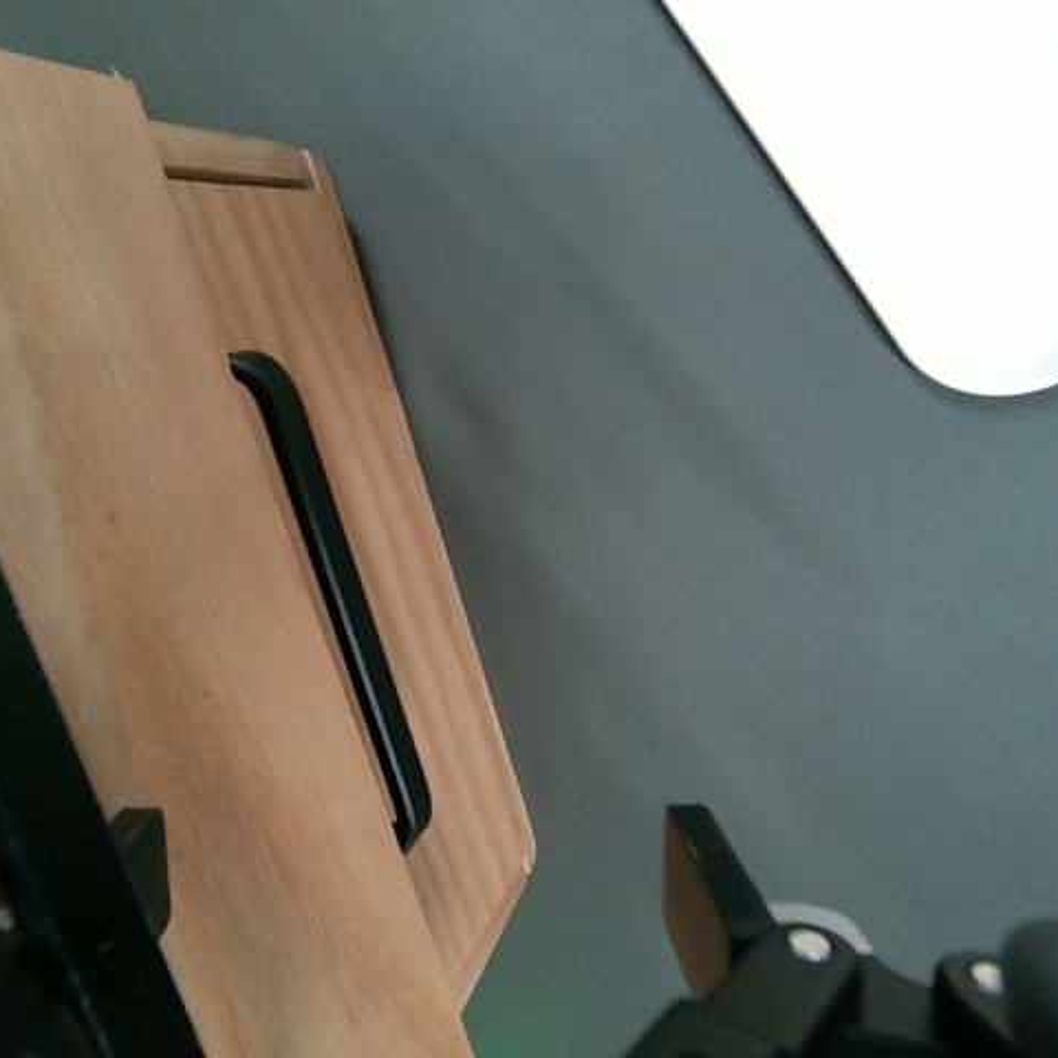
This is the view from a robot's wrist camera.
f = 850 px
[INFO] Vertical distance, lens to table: 13.1 inches.
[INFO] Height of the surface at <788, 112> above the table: 0.0 inches.
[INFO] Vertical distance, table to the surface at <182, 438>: 7.5 inches.
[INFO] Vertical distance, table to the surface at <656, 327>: 0.0 inches.
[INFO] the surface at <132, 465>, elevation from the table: 8.2 inches.
